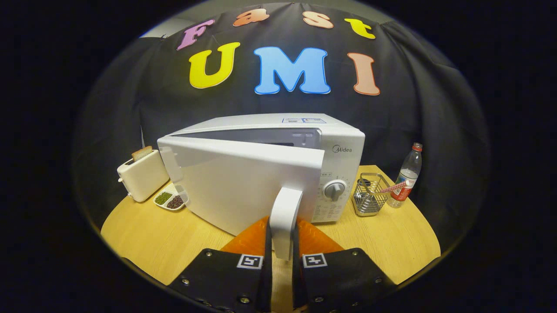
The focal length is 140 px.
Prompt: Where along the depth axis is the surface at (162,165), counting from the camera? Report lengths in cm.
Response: 44.3 cm.

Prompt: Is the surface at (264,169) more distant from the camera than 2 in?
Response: Yep.

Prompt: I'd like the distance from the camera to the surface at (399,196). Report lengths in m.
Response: 0.278 m.

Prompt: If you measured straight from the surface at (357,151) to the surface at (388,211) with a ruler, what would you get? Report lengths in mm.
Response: 274 mm.

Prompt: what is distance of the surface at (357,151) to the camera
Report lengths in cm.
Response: 19.0 cm.

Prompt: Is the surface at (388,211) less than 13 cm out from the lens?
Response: Nope.

